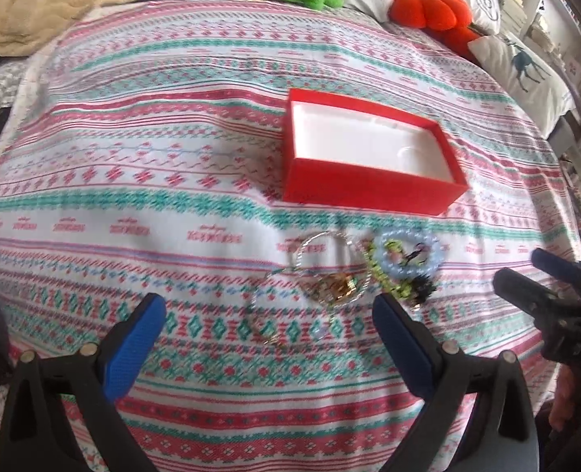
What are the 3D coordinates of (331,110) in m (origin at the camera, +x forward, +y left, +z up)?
(0.218, -0.042, 0.120)

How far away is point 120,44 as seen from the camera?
0.841 ft

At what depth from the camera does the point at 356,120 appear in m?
0.225

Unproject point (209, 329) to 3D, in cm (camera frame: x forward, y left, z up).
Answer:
(16.2, 5.6, -6.7)

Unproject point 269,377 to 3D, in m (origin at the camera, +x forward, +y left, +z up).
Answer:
(0.145, 0.012, -0.093)

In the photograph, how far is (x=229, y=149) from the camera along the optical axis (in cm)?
20.9

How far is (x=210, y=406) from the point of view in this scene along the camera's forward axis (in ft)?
0.417

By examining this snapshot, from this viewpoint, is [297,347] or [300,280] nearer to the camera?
[297,347]

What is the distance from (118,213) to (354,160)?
202mm

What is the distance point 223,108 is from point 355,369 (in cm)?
27.3

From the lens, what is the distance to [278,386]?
14.3 cm

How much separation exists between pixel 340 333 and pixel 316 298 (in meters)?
0.034

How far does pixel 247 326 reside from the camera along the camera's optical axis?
16.6 centimetres

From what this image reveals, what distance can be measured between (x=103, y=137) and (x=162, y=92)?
92mm

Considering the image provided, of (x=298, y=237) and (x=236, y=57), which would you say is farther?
(x=236, y=57)

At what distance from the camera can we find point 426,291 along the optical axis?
0.193 meters

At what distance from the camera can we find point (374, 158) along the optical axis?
0.211 meters

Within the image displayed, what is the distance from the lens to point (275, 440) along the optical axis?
130mm

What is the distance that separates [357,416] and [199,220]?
0.621 ft

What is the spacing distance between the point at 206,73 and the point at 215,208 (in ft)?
0.604

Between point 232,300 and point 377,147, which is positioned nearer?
point 232,300
